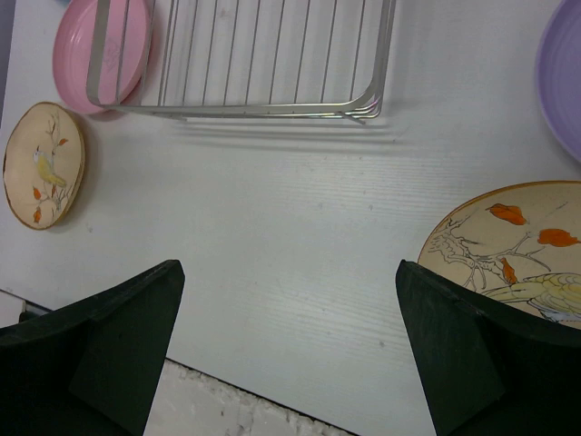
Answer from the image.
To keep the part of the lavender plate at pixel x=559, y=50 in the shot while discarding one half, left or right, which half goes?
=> left
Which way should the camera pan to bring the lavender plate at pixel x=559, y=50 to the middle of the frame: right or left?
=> right
